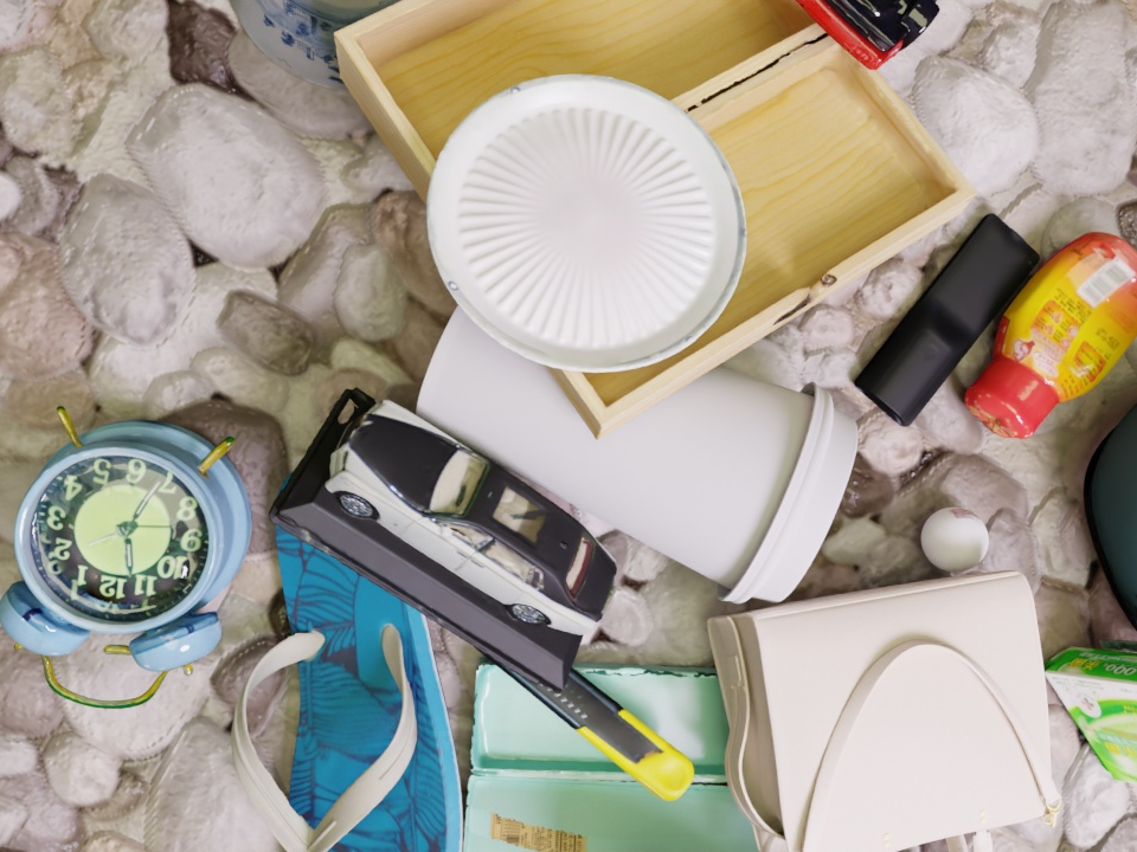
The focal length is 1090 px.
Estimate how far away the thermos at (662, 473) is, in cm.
60.5
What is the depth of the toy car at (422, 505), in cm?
58.1
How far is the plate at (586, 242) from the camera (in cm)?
53.2
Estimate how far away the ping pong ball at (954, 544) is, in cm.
67.3
